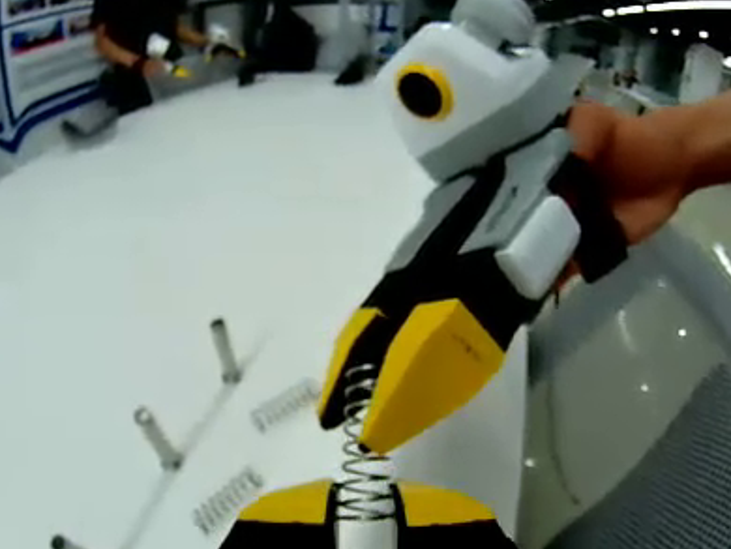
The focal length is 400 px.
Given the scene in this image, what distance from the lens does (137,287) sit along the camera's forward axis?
1.214ft

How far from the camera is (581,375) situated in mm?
287

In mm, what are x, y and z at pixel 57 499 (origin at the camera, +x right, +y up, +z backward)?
(-213, -153, -179)

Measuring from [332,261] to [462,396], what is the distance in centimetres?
32.0

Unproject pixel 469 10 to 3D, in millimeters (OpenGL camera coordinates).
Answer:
(45, 115, -141)

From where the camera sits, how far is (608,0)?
4.219 m

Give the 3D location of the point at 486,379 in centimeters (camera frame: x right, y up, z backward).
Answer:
(3.7, -3.2, -11.6)

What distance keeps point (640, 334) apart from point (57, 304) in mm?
552

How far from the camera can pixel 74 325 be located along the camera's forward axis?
31.7 centimetres

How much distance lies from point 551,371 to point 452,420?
0.371 feet

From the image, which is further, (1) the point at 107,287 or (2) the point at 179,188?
(2) the point at 179,188

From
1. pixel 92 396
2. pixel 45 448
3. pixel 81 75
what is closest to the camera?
pixel 45 448

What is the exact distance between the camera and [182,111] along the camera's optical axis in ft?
3.410

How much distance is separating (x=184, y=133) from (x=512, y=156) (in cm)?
87.5

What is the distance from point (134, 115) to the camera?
3.504 ft

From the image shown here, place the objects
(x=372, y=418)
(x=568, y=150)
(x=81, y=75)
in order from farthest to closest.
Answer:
(x=81, y=75), (x=568, y=150), (x=372, y=418)

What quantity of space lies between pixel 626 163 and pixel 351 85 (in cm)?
138.3

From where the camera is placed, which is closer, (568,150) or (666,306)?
(568,150)

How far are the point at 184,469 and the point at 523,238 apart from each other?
24.2 cm

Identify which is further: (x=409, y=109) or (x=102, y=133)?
(x=102, y=133)

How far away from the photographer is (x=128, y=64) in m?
1.079

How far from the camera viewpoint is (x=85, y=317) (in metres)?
0.327

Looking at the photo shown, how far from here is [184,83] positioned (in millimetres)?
1340
